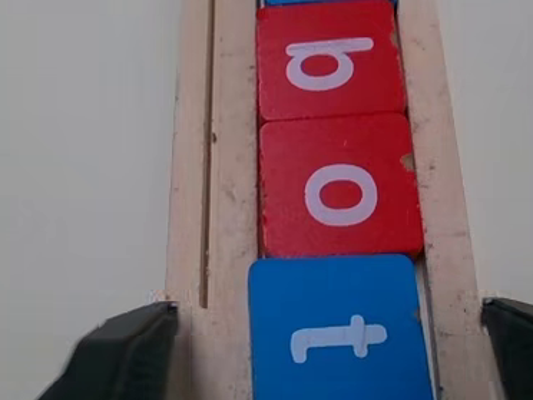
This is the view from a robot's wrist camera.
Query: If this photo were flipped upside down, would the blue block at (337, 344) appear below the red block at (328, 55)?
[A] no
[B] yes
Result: [A]
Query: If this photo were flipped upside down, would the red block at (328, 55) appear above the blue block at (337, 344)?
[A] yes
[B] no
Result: [B]
